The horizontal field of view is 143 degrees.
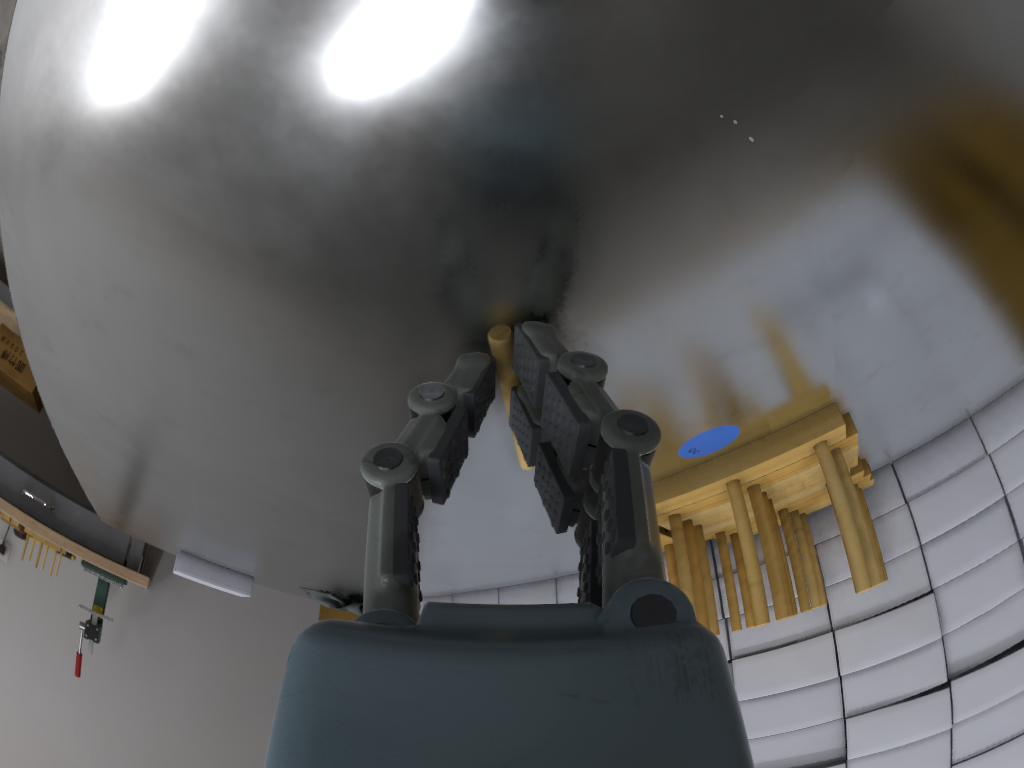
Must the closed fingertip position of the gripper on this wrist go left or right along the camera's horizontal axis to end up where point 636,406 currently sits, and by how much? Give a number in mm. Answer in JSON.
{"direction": "right", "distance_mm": 61}

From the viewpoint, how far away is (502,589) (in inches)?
21.44

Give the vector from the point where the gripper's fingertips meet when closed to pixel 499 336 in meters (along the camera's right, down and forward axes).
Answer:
(-0.001, -0.017, -0.007)

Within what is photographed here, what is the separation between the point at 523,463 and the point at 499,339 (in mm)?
92

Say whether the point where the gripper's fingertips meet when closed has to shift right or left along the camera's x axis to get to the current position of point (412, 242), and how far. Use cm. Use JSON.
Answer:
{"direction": "left", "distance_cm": 2.7}

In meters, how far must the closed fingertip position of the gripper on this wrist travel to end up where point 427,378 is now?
0.04

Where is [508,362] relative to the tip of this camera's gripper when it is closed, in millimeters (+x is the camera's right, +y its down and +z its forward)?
(2, -8, 0)

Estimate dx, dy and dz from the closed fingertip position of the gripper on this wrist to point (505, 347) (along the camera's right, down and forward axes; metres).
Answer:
(0.001, -0.013, -0.006)

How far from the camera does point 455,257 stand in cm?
12.1

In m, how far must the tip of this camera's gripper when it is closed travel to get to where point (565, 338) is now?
0.03

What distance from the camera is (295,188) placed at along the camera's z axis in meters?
0.10

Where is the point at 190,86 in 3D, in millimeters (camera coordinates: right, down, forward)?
(-88, -81, 66)

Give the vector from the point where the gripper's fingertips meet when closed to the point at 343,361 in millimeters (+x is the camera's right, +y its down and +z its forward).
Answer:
(-66, -10, 12)

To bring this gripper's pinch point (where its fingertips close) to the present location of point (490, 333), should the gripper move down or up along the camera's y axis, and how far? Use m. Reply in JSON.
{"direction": "up", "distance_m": 0.018}

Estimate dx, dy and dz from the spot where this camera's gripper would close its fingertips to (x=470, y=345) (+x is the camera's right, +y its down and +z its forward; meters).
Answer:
(-0.013, -0.015, 0.007)

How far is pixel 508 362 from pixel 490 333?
0.042 feet

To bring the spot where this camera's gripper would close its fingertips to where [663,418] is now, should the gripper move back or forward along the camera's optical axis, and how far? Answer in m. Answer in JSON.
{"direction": "forward", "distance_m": 0.048}

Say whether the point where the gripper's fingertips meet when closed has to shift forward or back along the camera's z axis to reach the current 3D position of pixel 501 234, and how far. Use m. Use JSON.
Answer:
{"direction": "back", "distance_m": 0.031}

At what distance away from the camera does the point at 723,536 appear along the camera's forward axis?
311mm
